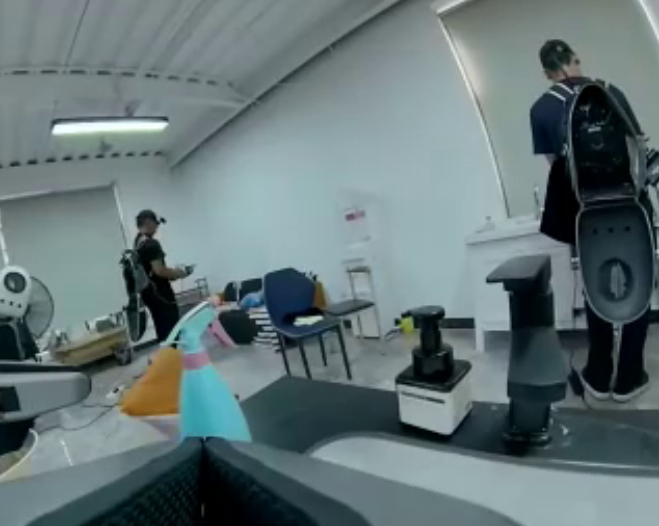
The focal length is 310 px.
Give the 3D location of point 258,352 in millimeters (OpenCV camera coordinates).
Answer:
(-687, 923, 3111)

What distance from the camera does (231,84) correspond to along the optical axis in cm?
325.8

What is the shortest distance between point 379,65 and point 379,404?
3.039m

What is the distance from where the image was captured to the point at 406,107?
8.965ft

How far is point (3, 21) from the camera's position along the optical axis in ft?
3.249

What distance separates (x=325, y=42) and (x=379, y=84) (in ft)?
2.094

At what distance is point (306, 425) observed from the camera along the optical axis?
0.448 metres

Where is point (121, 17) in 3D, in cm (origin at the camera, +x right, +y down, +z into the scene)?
(-129.6, -184.8, 160.6)

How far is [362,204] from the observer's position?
10.192ft

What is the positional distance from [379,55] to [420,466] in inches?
125.76

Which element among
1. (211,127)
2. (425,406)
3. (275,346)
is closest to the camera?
(425,406)

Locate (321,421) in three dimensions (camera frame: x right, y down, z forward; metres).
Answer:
(-0.001, 0.237, 0.457)

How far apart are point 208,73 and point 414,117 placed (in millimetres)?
2052

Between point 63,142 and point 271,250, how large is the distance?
116.11 inches

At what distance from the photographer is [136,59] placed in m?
2.117

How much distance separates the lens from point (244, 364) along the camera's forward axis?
280.9 centimetres

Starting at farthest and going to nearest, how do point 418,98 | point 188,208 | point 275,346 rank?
point 188,208 > point 275,346 > point 418,98

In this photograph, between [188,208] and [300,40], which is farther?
[188,208]

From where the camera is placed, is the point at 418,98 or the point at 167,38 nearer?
the point at 167,38

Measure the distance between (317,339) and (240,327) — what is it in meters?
0.897

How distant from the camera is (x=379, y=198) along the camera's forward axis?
9.885 feet

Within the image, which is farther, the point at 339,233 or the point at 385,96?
the point at 339,233

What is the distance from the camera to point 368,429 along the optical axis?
16.48 inches
